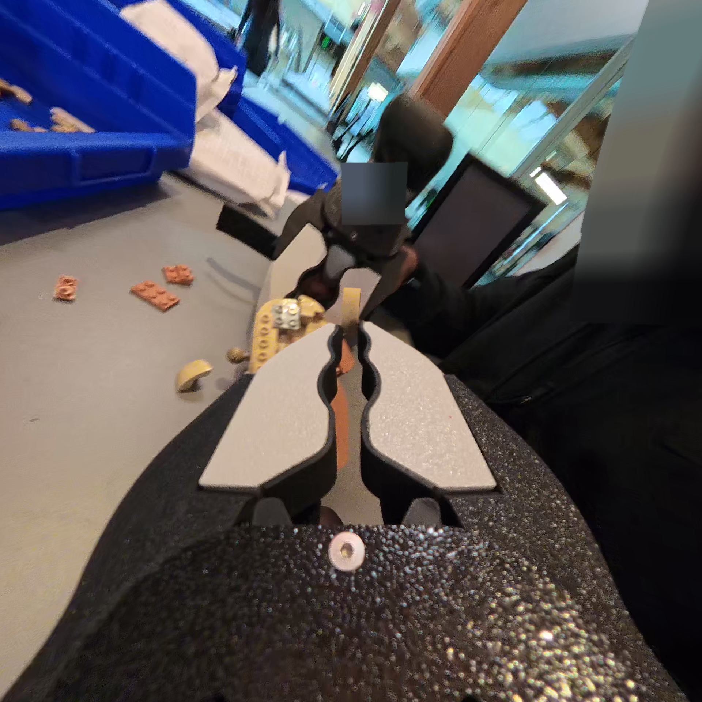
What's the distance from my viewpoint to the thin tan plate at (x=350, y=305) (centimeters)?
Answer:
About 13.6 cm.
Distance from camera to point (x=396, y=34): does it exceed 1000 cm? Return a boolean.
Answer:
False
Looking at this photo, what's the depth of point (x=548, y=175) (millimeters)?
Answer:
About 4020 mm.
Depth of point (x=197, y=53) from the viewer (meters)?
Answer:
About 0.348 m.
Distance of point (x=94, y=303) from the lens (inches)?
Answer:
About 6.9 in.
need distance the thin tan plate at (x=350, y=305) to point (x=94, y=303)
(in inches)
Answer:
About 6.2 in.
